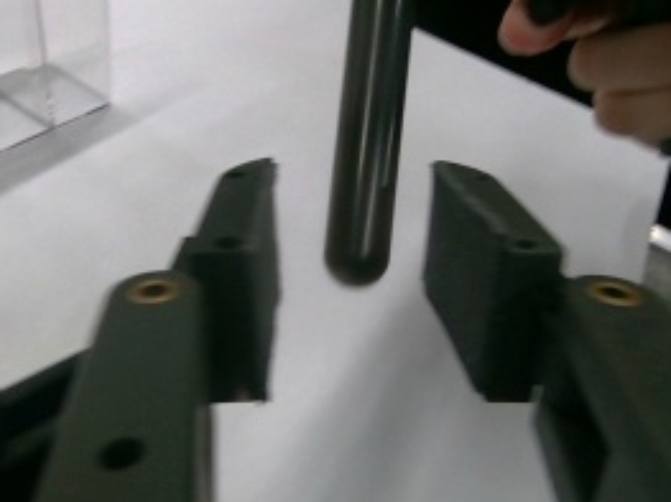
Input: does the brush handle @ 368,121 sit further than 5.8 cm away from the lens
Answer yes or no.
Output: Yes
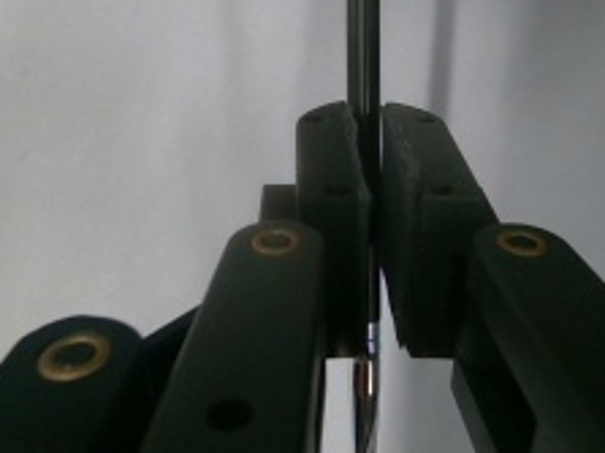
Input: does the thin black pen-like rod @ 362,6 sit further than 5 cm away from the lens
Answer yes or no.
Output: Yes
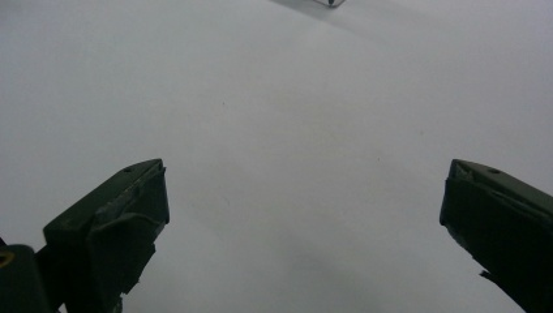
Input: does the spot at 77,176 sit further than 8 cm away from the lens
Answer yes or no.
Output: Yes
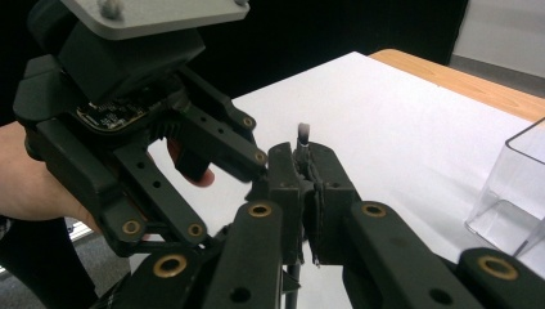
Input: does the spot at 253,155 sit further than 7 cm away from the lens
Answer yes or no.
Output: Yes
